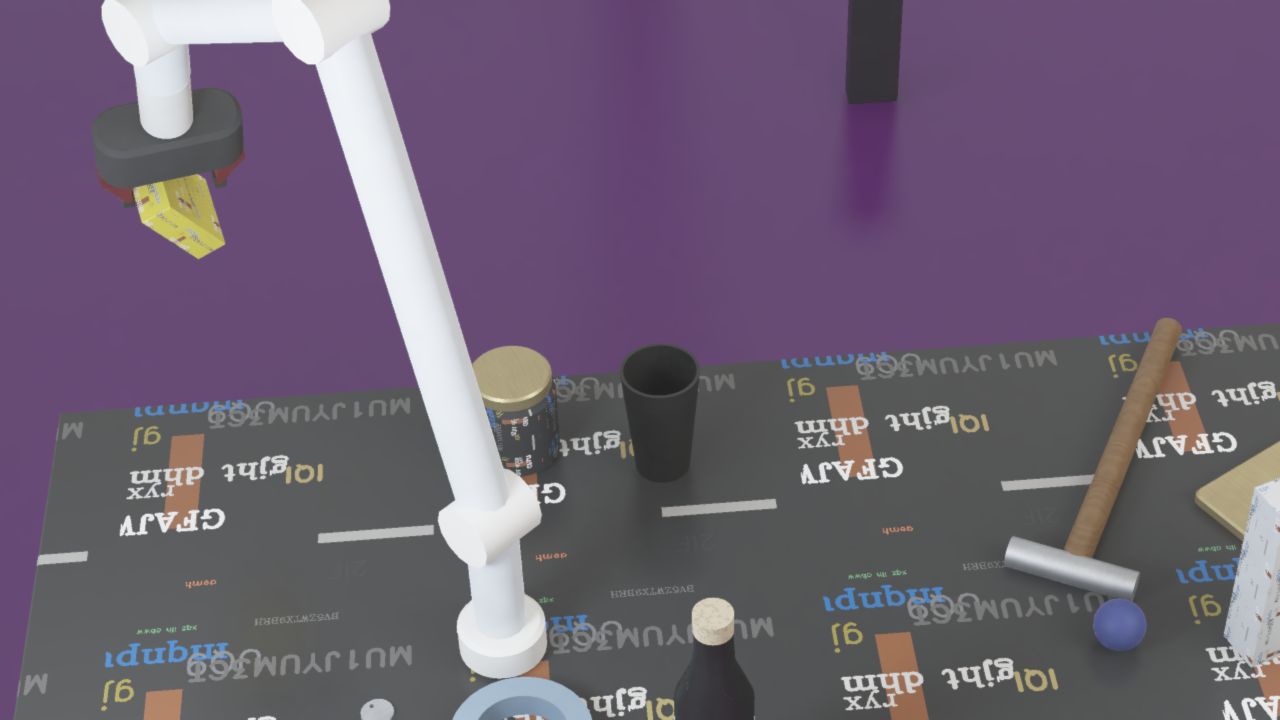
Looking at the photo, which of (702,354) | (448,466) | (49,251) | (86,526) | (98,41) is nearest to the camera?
(448,466)

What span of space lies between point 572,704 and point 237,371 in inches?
61.65

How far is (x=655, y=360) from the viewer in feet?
6.791

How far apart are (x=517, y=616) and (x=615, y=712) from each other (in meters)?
0.111

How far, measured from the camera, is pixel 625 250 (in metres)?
3.509

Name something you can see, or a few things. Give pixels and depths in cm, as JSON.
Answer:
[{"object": "ball", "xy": [1119, 624], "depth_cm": 191.0}, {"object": "hammer", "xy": [1104, 488], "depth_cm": 203.9}]

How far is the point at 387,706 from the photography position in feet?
6.277

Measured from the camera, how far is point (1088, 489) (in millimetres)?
2053

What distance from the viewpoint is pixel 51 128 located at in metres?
3.777

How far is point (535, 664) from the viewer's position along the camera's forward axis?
1939 mm

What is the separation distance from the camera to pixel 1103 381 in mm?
2176

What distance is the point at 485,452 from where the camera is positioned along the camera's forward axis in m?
1.804

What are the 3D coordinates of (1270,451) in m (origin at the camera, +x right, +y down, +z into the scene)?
(0.559, 0.081, 2.085)

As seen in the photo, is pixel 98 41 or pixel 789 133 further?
pixel 98 41

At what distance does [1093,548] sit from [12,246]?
6.828 ft

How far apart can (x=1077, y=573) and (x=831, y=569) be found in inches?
8.16

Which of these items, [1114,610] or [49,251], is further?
[49,251]

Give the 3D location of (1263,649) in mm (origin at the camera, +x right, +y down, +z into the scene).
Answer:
(507, 235, 1910)
